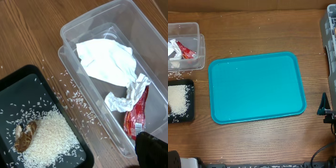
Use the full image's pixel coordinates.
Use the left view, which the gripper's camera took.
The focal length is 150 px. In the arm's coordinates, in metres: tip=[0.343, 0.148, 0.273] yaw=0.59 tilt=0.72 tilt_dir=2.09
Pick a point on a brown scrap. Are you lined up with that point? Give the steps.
Brown scrap: pixel (25, 135)
Spot straight below the gripper: (56, 128)
Error right in the image ≈ -0.070 m
Error up in the image ≈ -0.015 m
Image right, in the arm's axes = (cos(yaw), sin(yaw)) = (cos(0.59), sin(0.59)) = (0.831, 0.556)
Image up, in the arm's axes = (-sin(yaw), cos(yaw)) = (-0.556, 0.831)
Move = error right × image right + error up × image up = -0.070 × (0.831, 0.556) + (-0.015) × (-0.556, 0.831) = (-0.050, -0.051) m
Target = tip + move = (0.343, 0.148) + (-0.050, -0.051) = (0.293, 0.097) m
Length of the move = √((-0.050)² + (-0.051)²) = 0.071 m
Lined up (within 0.02 m)? 0.071 ≥ 0.02, so no
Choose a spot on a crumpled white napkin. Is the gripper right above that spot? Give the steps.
Crumpled white napkin: pixel (106, 60)
Spot straight below the gripper: (56, 128)
Error right in the image ≈ 0.124 m
Error up in the image ≈ 0.169 m
Image right, in the arm's axes = (cos(yaw), sin(yaw)) = (cos(0.59), sin(0.59)) = (0.831, 0.556)
Image up, in the arm's axes = (-sin(yaw), cos(yaw)) = (-0.556, 0.831)
Move = error right × image right + error up × image up = 0.124 × (0.831, 0.556) + 0.169 × (-0.556, 0.831) = (0.009, 0.209) m
Target = tip + move = (0.343, 0.148) + (0.009, 0.209) = (0.352, 0.357) m
Length of the move = √(0.009² + 0.209²) = 0.209 m
Lined up (within 0.02 m)? 0.209 ≥ 0.02, so no
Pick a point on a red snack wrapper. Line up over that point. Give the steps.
Red snack wrapper: pixel (136, 114)
Spot straight below the gripper: (56, 128)
Error right in the image ≈ 0.189 m
Error up in the image ≈ 0.033 m
Image right, in the arm's axes = (cos(yaw), sin(yaw)) = (cos(0.59), sin(0.59)) = (0.831, 0.556)
Image up, in the arm's axes = (-sin(yaw), cos(yaw)) = (-0.556, 0.831)
Move = error right × image right + error up × image up = 0.189 × (0.831, 0.556) + 0.033 × (-0.556, 0.831) = (0.139, 0.133) m
Target = tip + move = (0.343, 0.148) + (0.139, 0.133) = (0.482, 0.281) m
Length of the move = √(0.139² + 0.133²) = 0.192 m
Lined up to begin with (within 0.02 m)? 0.192 ≥ 0.02, so no
